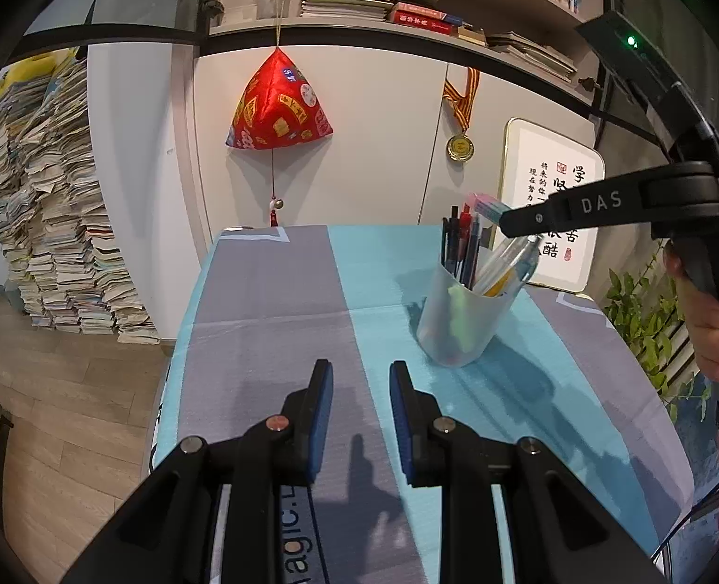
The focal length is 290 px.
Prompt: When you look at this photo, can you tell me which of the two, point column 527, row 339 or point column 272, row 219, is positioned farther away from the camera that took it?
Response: point column 272, row 219

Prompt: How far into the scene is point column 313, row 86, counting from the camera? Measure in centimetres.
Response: 45.0

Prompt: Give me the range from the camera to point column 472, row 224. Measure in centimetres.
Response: 22.7

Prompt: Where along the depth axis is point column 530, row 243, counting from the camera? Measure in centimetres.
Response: 18.4

